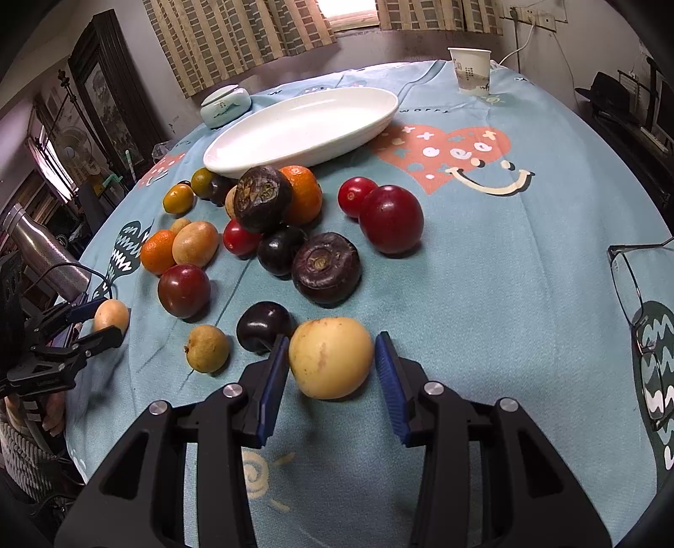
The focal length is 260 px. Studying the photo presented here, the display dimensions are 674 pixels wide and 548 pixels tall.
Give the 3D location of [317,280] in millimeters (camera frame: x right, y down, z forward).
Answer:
(-9, 3, 141)

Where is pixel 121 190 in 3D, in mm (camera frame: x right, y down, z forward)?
(-1734, -696, 1507)

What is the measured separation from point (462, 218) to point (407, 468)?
152mm

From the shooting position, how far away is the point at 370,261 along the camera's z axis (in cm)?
15.9

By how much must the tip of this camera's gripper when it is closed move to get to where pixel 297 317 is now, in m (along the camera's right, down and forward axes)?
(-0.022, -0.012, 0.021)

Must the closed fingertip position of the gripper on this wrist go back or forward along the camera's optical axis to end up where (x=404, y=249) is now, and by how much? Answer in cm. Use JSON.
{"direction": "forward", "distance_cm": 1.9}

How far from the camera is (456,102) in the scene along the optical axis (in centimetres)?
27.8

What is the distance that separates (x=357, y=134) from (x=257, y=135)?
216 mm

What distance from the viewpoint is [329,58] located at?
2.804 ft

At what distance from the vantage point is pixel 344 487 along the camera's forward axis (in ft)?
0.280

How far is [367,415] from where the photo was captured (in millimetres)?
106

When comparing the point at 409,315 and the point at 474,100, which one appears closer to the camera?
the point at 409,315

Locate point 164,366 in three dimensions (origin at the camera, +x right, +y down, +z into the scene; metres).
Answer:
(-0.119, 0.064, 0.145)

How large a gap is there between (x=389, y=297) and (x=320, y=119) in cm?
31.0

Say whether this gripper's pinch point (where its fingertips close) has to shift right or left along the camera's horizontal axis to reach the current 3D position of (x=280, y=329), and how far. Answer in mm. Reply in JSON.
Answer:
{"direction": "left", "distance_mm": 28}

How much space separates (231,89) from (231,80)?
0.805 metres

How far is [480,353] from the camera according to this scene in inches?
4.13

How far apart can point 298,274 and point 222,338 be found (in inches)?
2.31

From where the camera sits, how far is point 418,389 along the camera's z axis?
0.077 m

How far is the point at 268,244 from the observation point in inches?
6.40

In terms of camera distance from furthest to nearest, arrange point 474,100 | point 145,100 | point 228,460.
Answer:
point 145,100, point 474,100, point 228,460

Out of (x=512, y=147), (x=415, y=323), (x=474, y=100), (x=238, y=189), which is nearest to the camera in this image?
(x=415, y=323)

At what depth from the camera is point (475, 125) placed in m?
0.229

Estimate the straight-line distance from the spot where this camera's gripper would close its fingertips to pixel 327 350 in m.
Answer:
0.035

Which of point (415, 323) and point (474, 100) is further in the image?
point (474, 100)

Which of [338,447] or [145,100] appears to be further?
[145,100]

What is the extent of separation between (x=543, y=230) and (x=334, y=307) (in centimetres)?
14.9
